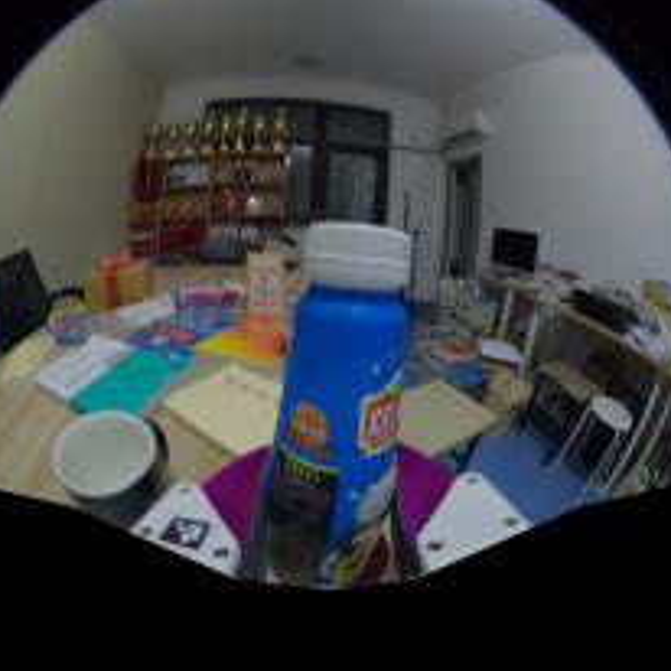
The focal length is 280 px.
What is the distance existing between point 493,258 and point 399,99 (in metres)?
2.504

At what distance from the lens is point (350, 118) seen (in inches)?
109.12

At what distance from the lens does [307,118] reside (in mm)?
2677

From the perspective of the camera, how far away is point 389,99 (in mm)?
2672

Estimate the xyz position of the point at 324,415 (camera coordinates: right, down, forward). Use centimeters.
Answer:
(-0.3, 2.4, 8.4)

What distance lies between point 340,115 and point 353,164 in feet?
2.333

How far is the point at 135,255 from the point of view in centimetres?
257.6

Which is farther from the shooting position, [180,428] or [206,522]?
[180,428]

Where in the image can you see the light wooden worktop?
(21,425)

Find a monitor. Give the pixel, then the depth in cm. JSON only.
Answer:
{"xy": [522, 268], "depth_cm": 193.5}

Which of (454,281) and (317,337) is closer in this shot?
(317,337)

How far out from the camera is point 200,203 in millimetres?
2643

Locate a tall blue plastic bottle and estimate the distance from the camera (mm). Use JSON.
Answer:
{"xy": [346, 392], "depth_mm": 83}

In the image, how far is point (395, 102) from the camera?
8.869ft

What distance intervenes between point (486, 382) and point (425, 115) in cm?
358.1

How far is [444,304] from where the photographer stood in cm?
204.1

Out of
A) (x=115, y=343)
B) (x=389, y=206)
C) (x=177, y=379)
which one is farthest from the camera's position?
(x=389, y=206)

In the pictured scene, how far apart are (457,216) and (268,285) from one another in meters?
3.439

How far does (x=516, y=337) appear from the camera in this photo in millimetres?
2085

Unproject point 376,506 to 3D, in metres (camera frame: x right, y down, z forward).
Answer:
(0.016, 0.065, 0.093)
